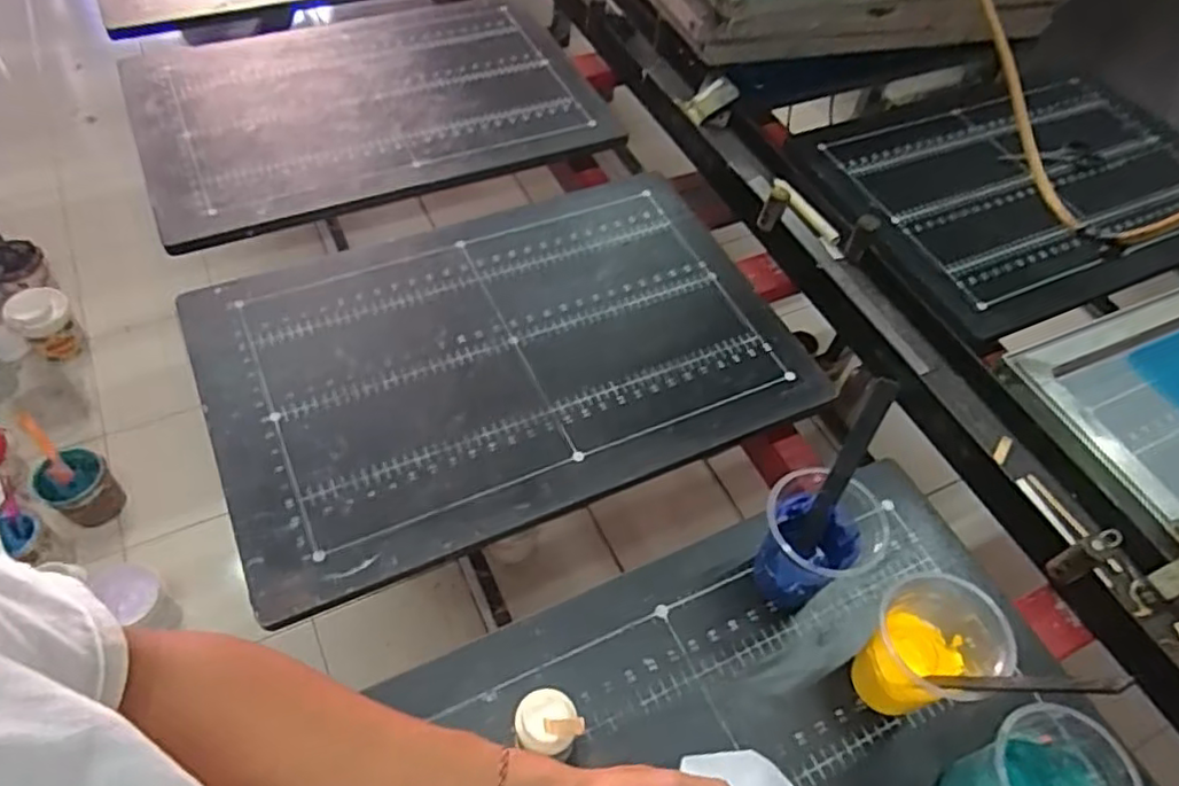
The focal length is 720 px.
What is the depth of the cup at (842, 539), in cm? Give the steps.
Opposite edges: (797, 471), (797, 612)
Real size ≈ 11.7 cm
Size in pixels = 612 - 471 = 141 px
Distance = focal length · real size / size in pixels = 720 · 11.7 / 141 = 59.7 cm
